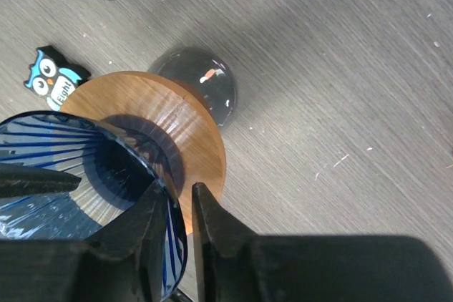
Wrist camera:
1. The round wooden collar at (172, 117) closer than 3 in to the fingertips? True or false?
true
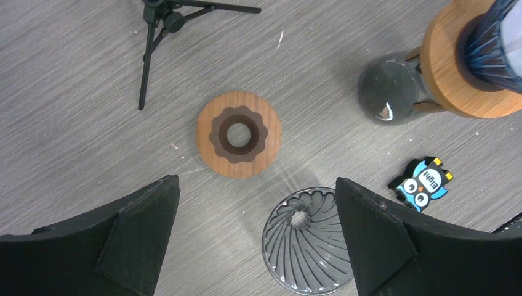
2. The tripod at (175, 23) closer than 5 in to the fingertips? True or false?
false
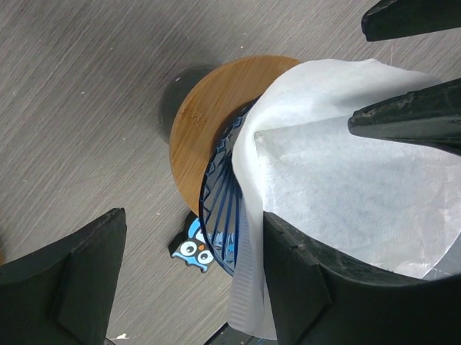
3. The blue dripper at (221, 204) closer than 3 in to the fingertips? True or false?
true
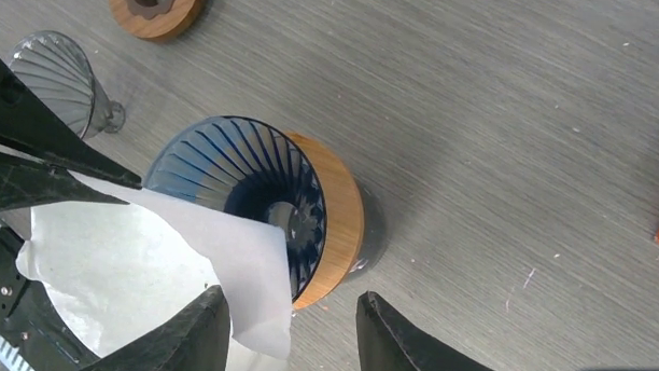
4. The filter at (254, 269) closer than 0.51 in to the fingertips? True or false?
false
